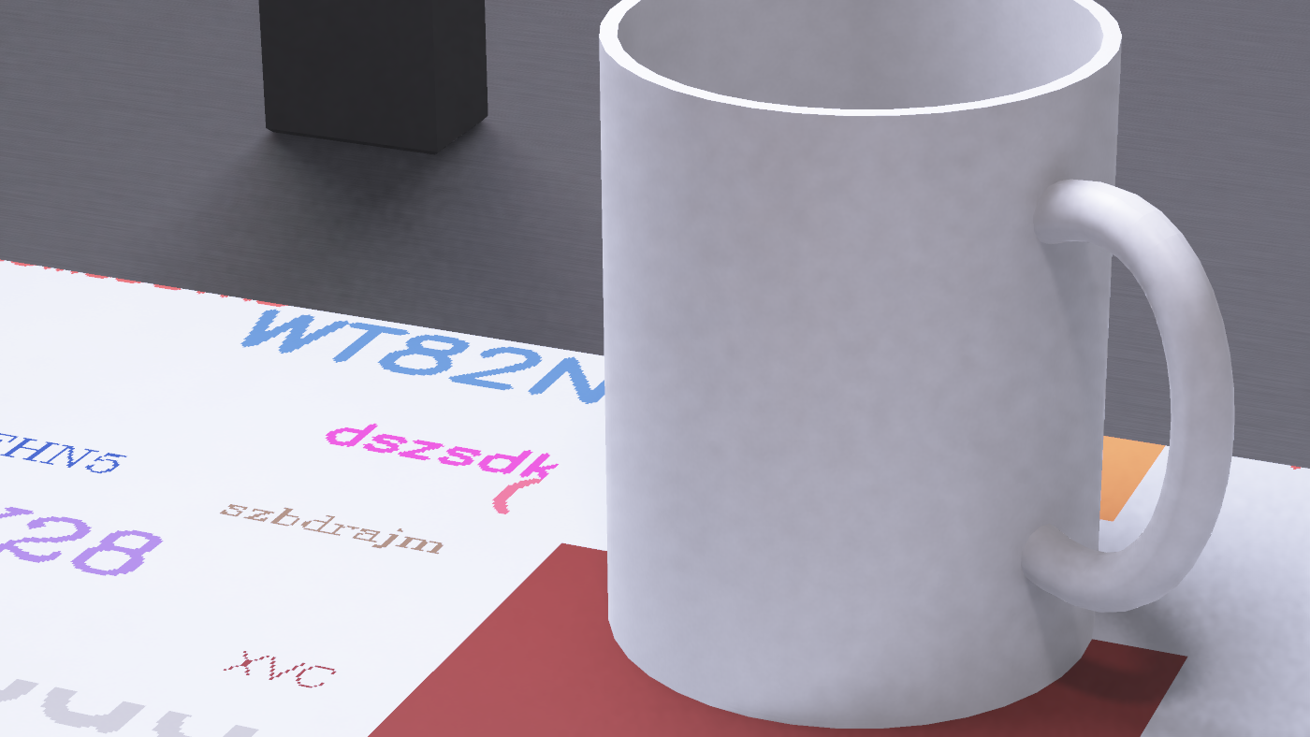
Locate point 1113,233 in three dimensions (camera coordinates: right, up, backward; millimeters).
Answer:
(72, 21, -554)

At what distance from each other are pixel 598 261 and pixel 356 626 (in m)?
1.829

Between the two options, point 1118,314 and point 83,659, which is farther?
point 1118,314

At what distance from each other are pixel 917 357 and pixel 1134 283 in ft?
6.113

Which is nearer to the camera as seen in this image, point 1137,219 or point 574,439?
point 1137,219

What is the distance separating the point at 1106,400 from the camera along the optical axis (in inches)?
87.68

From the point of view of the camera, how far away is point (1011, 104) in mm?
555

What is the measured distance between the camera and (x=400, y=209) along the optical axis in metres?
2.551

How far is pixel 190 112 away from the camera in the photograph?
275.0 cm

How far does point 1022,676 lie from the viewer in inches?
23.62

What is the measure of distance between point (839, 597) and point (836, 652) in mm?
10

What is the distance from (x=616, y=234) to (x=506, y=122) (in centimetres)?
214.4

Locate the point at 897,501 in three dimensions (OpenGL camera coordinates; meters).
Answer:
(0.040, -0.022, -0.576)

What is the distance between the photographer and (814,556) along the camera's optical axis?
0.581 m

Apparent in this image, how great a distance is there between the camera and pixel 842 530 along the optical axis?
1.897 ft

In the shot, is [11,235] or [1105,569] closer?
[1105,569]

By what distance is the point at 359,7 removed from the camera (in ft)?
8.627
